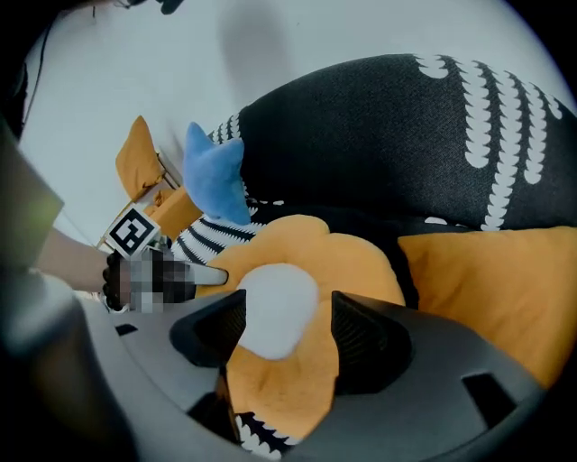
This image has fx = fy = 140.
* **front-most of the spot at (x=257, y=106), the spot at (x=361, y=155):** spot at (x=361, y=155)
* **measured distance the spot at (x=215, y=223) to the spot at (x=257, y=106) (cm):** 39.6
* **depth of the spot at (x=179, y=171) (cm):** 83.2
* **depth reading for the spot at (x=204, y=136) (cm):** 30.3
* **camera depth of the spot at (x=325, y=144) (cm):** 23.4
* **depth reading for the spot at (x=379, y=161) (cm):** 19.9
* **the spot at (x=215, y=223) range from camera (cm):** 46.6
